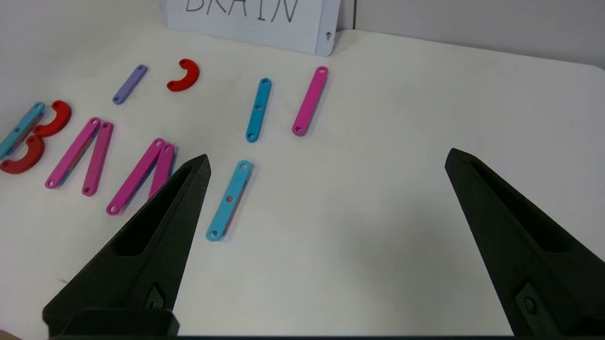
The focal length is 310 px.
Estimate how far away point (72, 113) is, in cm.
52.4
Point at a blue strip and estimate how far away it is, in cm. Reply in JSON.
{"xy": [221, 220], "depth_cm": 40.0}
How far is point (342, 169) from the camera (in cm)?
42.6
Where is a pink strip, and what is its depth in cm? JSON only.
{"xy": [318, 83], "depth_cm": 47.6}
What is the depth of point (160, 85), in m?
0.53
